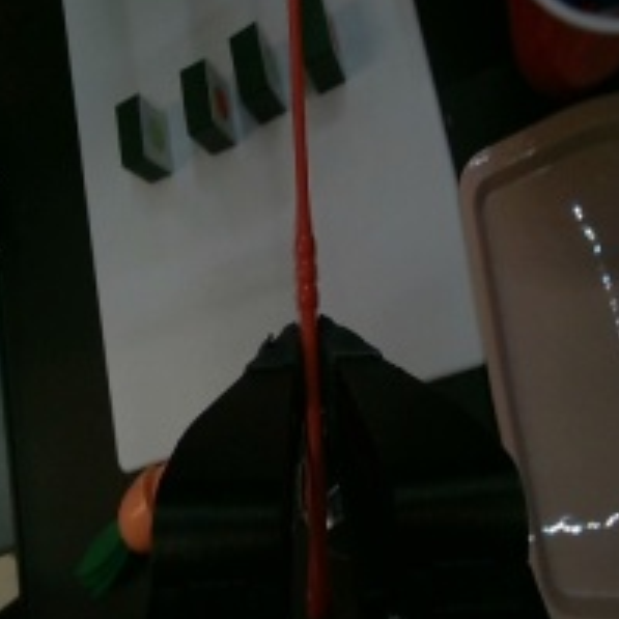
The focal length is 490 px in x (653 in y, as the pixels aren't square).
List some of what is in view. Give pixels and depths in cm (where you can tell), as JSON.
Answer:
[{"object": "knife blade", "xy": [293, 79]}, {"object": "blocks", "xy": [200, 104], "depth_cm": 31.5}]

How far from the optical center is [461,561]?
2.86 inches

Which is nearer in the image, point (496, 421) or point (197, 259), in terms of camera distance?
point (496, 421)

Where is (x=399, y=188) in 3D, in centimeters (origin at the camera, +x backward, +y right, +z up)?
(-31.2, 5.7, 5.8)

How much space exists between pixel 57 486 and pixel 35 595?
0.222ft

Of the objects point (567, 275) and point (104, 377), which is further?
point (104, 377)

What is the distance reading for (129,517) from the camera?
12.95 inches

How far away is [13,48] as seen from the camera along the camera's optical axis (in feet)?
1.382

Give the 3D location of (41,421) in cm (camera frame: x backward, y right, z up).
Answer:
(-38.8, -21.9, -6.9)

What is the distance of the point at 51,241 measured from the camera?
0.395 m

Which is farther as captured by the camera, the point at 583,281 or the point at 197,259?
the point at 197,259

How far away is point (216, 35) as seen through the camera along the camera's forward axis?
0.358 meters

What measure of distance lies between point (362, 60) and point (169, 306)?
7.43 inches

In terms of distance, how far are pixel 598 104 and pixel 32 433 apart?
43.7 centimetres

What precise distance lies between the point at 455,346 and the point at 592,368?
0.072 m

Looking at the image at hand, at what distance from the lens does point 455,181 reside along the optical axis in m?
0.302

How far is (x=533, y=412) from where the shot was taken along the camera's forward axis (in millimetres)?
281

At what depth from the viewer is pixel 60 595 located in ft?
1.222
